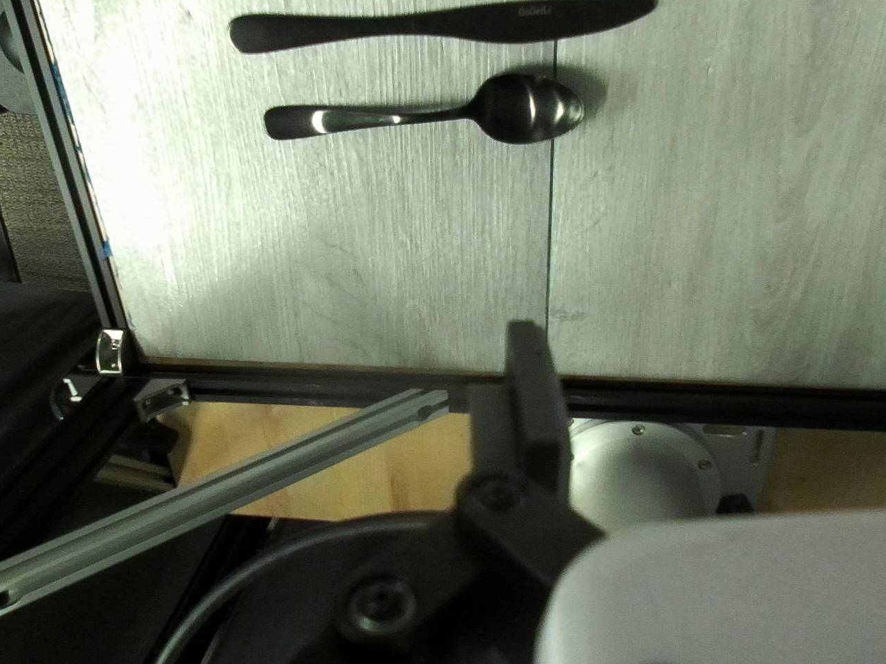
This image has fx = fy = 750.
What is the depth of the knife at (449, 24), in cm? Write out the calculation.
Physical size ≈ 23.7 cm
Opposite edges: (231, 37), (645, 14)
Apparent size = √((645 − 231)² + (37 − 14)²) = 415 px
Depth = focal length × physical size / apparent size = 750 × 23.7 / 415 = 42.8 cm
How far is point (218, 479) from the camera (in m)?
0.457
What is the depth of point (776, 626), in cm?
7.1
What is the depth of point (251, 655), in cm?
85.3
